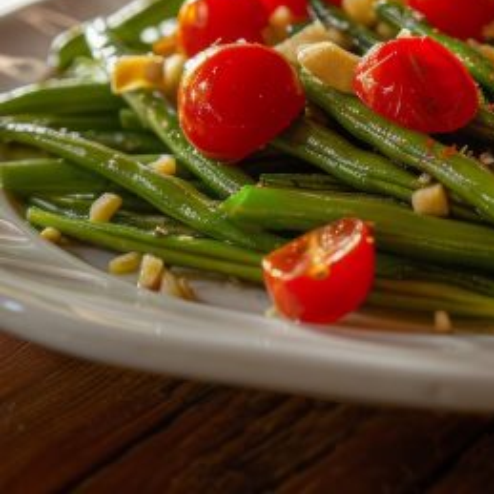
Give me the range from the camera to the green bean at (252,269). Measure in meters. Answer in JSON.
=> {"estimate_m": 0.402}
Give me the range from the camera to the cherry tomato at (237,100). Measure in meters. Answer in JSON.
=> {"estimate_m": 0.419}
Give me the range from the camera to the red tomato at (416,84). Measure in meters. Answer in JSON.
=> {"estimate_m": 0.414}
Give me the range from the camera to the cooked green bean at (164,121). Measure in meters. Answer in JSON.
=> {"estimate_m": 0.444}
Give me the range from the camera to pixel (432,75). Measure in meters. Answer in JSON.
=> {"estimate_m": 0.414}
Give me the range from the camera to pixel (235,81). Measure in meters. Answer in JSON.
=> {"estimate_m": 0.422}
